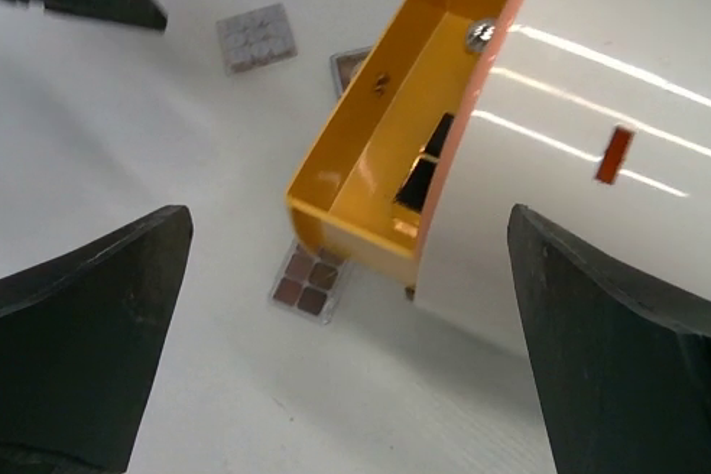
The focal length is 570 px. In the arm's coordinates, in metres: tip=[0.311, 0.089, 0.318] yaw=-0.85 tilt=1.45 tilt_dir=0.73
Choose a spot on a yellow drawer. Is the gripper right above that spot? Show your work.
Yellow drawer: pixel (412, 78)
Going straight down, the gripper lands at: (396, 400)
Offset right in the picture ≈ 0.019 m
Offset up in the picture ≈ 0.193 m
Picture right, in the arm's axes = (cos(yaw), sin(yaw)) = (cos(-0.85), sin(-0.85)) = (0.660, -0.751)
Picture up, in the arm's axes = (-sin(yaw), cos(yaw)) = (0.751, 0.660)
Move = offset right × picture right + offset up × picture up = 0.019 × (0.660, -0.751) + 0.193 × (0.751, 0.660) = (0.157, 0.113) m
New position = tip + move = (0.311, 0.089) + (0.157, 0.113) = (0.468, 0.202) m
Distance to move = √(0.157² + 0.113²) = 0.193 m
Lined up (within 0.02 m)? 0.193 ≥ 0.02, so no
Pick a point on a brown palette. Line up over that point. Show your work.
Brown palette: pixel (309, 281)
Going straight down, the gripper lands at: (396, 400)
Offset right in the picture ≈ -0.067 m
Offset up in the picture ≈ 0.086 m
Picture right, in the arm's axes = (cos(yaw), sin(yaw)) = (cos(-0.85), sin(-0.85)) = (0.660, -0.751)
Picture up, in the arm's axes = (-sin(yaw), cos(yaw)) = (0.751, 0.660)
Move = offset right × picture right + offset up × picture up = -0.067 × (0.660, -0.751) + 0.086 × (0.751, 0.660) = (0.020, 0.107) m
New position = tip + move = (0.311, 0.089) + (0.020, 0.107) = (0.331, 0.196) m
Distance to move = √(0.020² + 0.107²) = 0.109 m
Already lined up (within 0.02 m)? 0.109 ≥ 0.02, so no
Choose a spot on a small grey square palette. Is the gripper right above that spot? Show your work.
Small grey square palette: pixel (255, 39)
Going straight down, the gripper lands at: (396, 400)
Offset right in the picture ≈ -0.134 m
Offset up in the picture ≈ 0.329 m
Picture right, in the arm's axes = (cos(yaw), sin(yaw)) = (cos(-0.85), sin(-0.85)) = (0.660, -0.751)
Picture up, in the arm's axes = (-sin(yaw), cos(yaw)) = (0.751, 0.660)
Move = offset right × picture right + offset up × picture up = -0.134 × (0.660, -0.751) + 0.329 × (0.751, 0.660) = (0.159, 0.318) m
New position = tip + move = (0.311, 0.089) + (0.159, 0.318) = (0.470, 0.407) m
Distance to move = √(0.159² + 0.318²) = 0.356 m
Lined up (within 0.02 m)? 0.356 ≥ 0.02, so no
